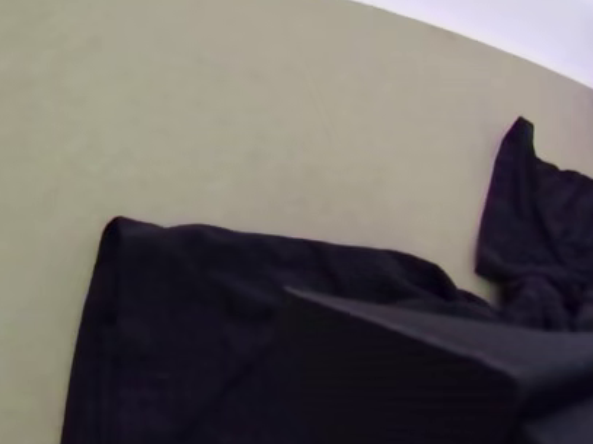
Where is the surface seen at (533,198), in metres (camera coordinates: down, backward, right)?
(-0.016, -0.440, 0.229)

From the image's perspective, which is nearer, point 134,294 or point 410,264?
point 134,294

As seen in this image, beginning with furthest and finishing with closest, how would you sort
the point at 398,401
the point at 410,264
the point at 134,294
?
the point at 410,264
the point at 134,294
the point at 398,401

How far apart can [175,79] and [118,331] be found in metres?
0.20

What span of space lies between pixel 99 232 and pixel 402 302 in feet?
0.61

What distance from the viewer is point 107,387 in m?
0.23

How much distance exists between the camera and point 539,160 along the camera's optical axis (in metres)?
0.48

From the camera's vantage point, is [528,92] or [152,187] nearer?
[152,187]

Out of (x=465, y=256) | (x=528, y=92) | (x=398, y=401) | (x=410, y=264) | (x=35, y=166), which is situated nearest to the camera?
(x=398, y=401)

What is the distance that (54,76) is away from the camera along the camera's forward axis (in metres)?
0.32

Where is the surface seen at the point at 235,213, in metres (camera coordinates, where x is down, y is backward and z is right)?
(-0.006, -0.317, -0.039)

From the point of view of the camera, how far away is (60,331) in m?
0.24

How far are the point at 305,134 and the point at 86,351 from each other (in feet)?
0.73

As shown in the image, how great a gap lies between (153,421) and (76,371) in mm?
48

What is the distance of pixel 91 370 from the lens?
0.755 ft

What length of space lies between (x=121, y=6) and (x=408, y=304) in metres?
0.32

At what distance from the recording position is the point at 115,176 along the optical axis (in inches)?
11.67

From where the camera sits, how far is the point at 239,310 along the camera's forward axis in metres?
0.27

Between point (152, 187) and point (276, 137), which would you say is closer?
point (152, 187)

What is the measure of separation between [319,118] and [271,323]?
0.584ft

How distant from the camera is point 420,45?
1.664 feet

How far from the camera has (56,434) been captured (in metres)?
0.21

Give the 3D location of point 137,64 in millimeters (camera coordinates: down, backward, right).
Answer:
(-118, -349, -115)
